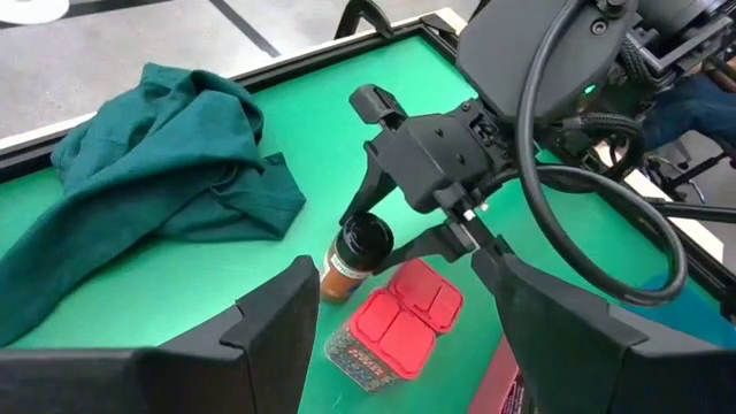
* **lateral correction for the dark jar at (358, 253):** Left.
* **range to the pink block at (401, 328) from gripper tips:** 8 inches.
* **the dark jar at (358, 253) distance along gripper axis:** 7 inches.
